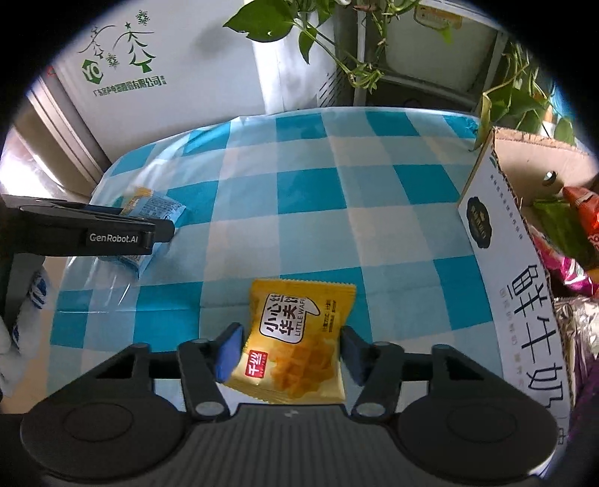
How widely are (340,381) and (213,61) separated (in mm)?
339

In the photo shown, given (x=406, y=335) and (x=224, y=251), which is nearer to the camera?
(x=406, y=335)

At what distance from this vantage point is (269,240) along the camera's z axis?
21.1 cm

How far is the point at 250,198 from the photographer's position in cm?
23.8

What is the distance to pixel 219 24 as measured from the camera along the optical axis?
21.2 centimetres

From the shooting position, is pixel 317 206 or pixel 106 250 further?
pixel 317 206

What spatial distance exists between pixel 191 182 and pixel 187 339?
0.16 m

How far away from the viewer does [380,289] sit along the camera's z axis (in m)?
0.18

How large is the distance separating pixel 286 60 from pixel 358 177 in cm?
19.5

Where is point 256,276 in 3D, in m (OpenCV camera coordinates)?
(-0.024, 0.014, 0.195)

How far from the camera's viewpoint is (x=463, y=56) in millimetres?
328

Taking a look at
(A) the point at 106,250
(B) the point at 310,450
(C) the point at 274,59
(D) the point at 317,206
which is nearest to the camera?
(B) the point at 310,450

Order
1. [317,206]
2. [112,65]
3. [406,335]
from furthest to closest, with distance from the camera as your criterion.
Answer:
1. [112,65]
2. [317,206]
3. [406,335]

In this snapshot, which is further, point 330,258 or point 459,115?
point 459,115

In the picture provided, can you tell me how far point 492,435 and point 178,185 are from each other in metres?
0.29

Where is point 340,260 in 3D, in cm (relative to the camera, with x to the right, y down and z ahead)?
(3.5, 0.3, 19.5)

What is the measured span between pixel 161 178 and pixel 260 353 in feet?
0.75

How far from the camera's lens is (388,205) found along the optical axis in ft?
0.72

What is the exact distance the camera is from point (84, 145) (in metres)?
0.55

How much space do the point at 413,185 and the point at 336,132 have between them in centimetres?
11.1

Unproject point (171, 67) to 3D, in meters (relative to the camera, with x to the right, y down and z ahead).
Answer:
(-0.158, -0.249, 0.282)

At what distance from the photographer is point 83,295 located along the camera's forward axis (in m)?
0.20

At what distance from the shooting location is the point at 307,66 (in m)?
0.35
